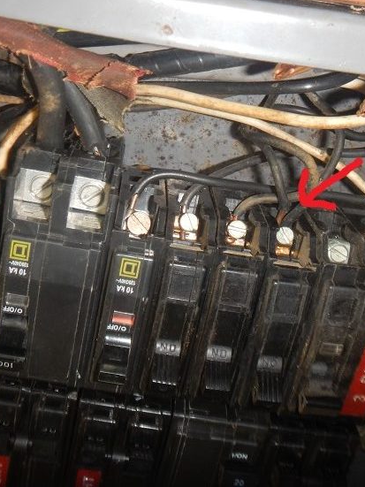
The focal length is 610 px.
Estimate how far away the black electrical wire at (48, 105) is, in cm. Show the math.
Edges: (42, 63), (54, 152)
Real size ≈ 3.4 cm
Size in the image = √((54 − 42)² + (152 − 63)²) = 90 px
Distance = focal length × real size ÷ size in the image = 610 × 3.4 ÷ 90 = 23.0 cm
